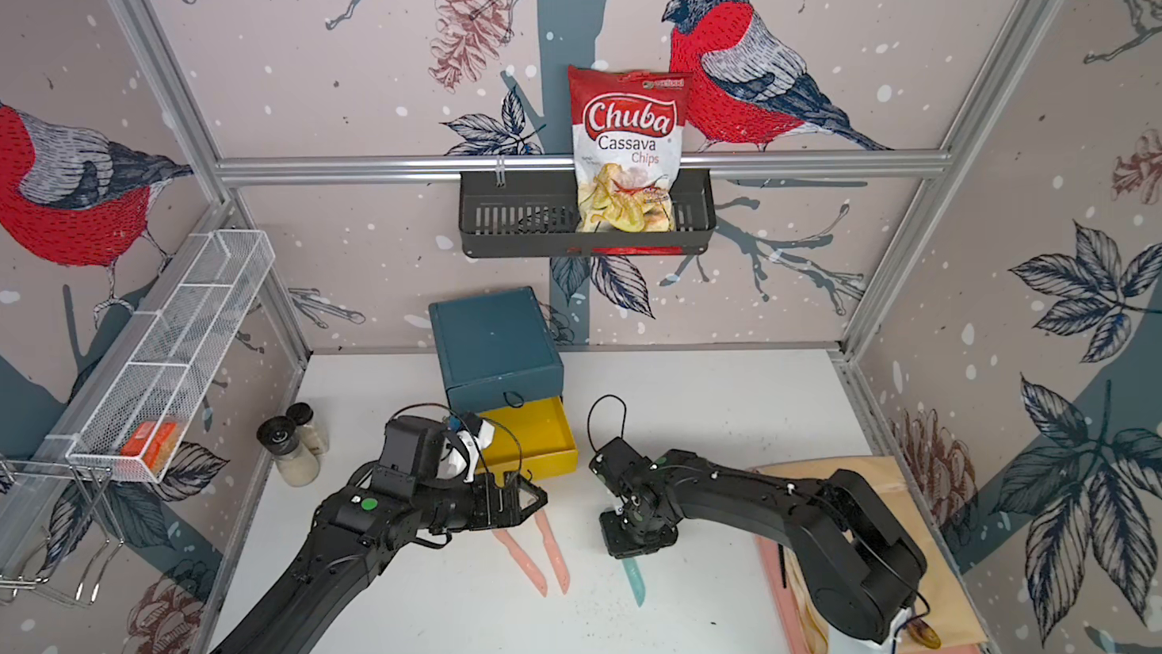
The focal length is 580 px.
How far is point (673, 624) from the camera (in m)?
0.86
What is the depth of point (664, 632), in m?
0.86
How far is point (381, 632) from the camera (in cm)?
85.7
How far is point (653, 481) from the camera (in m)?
0.69
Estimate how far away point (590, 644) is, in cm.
85.1
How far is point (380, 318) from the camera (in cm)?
122.1
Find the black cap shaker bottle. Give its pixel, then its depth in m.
(296, 466), 0.985 m
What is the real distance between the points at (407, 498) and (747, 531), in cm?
35.9
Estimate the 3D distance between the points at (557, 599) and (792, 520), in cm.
46.8
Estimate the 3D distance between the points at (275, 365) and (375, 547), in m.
0.79
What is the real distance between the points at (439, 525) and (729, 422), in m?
0.66
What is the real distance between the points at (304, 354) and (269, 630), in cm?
89.4
